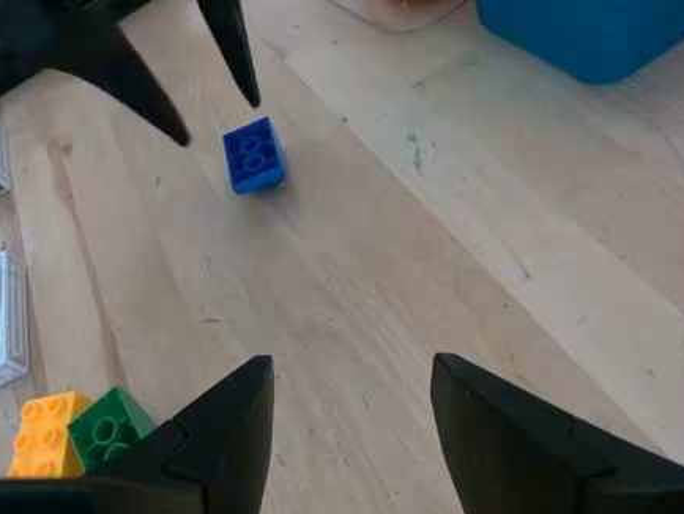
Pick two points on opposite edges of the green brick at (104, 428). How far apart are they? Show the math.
Actual size ~ 3.4 cm
Edges: (76, 449), (137, 405)
Size in the image = sqrt((137 - 76)**2 + (449 - 405)**2) = 75 px
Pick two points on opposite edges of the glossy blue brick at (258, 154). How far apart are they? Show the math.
Actual size ~ 3.4 cm
Edges: (227, 162), (281, 149)
Size in the image = sqrt((281 - 227)**2 + (162 - 149)**2) = 56 px
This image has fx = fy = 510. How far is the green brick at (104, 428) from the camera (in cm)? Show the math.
Depth = focal length * actual size / size in the image = 510 * 3.4 / 75 = 23.1 cm
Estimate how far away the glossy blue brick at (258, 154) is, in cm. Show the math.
Depth = focal length * actual size / size in the image = 510 * 3.4 / 56 = 31.0 cm
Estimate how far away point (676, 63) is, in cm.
26.4
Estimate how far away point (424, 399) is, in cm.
21.9
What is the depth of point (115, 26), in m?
0.236
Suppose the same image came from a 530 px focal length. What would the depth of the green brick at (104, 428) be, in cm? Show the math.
Depth = focal length * actual size / size in the image = 530 * 3.4 / 75 = 24.0 cm
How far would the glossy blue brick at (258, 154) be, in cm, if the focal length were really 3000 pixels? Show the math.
Depth = focal length * actual size / size in the image = 3000 * 3.4 / 56 = 182.1 cm
